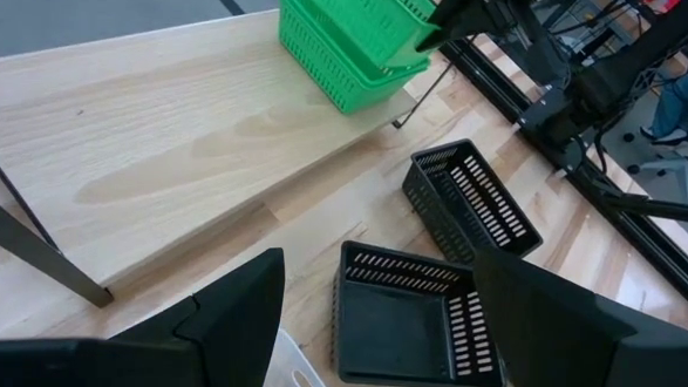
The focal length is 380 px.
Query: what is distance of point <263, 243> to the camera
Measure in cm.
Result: 35.4 cm.
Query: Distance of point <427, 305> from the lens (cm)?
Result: 39.3 cm.
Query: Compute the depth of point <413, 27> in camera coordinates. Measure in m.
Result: 0.339 m.
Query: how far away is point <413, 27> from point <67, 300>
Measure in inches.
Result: 13.8 in.
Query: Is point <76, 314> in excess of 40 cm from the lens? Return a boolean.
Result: False
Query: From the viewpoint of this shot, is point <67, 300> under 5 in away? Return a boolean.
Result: False
